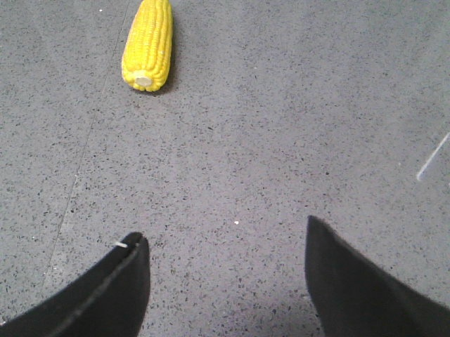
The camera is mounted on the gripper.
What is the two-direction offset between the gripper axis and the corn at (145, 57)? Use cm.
8.7 left; 4.3 up

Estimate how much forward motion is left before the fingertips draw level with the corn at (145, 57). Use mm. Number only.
285

